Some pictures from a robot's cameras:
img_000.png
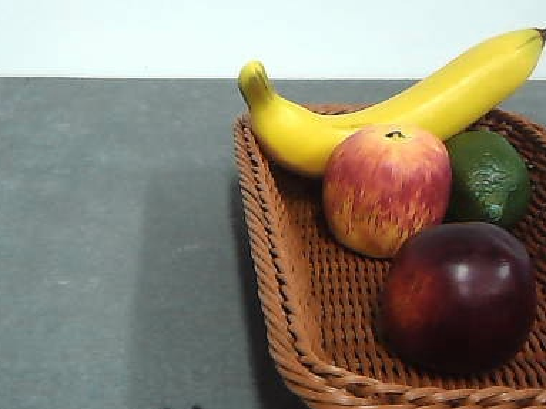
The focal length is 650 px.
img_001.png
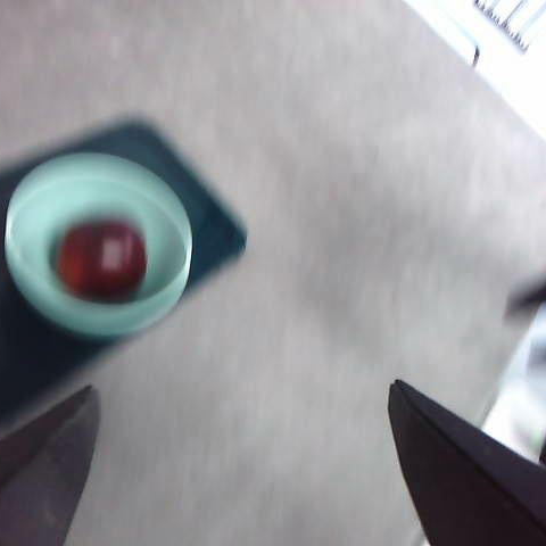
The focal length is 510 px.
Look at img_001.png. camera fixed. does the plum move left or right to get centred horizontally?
right
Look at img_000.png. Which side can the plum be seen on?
right
